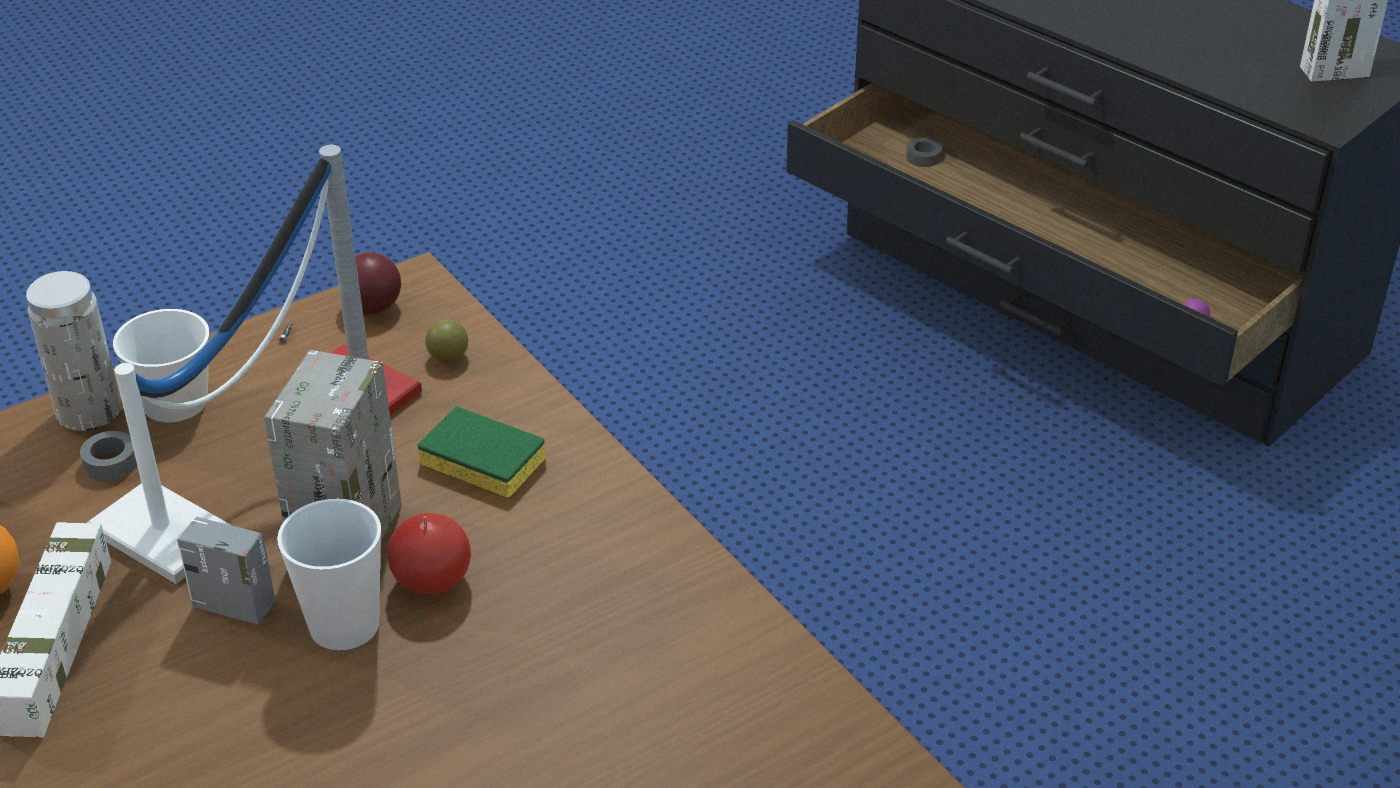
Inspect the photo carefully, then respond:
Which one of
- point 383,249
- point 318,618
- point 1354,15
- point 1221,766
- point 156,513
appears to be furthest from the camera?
point 383,249

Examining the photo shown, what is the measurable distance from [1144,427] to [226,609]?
1.627 metres

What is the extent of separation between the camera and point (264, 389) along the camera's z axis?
6.477 feet

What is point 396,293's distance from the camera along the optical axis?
2.049 m

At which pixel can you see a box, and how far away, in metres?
[334,436], 1.671 metres

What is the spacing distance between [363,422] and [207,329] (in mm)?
287

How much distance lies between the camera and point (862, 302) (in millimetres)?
3188

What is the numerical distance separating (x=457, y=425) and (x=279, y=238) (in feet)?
0.810

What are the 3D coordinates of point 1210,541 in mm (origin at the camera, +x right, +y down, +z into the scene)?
(705, 204, 2762)

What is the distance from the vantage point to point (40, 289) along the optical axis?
1.846 meters

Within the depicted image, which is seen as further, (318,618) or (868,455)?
(868,455)

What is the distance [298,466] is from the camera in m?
1.706

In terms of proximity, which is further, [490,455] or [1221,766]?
[1221,766]

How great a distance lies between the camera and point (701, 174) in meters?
3.476

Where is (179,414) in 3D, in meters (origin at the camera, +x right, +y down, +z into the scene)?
(-0.502, 0.020, 1.930)

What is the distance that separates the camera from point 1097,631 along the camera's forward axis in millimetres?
2630

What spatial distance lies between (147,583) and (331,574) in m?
0.232

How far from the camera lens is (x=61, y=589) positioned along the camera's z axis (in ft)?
5.549

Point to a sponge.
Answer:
(481,451)
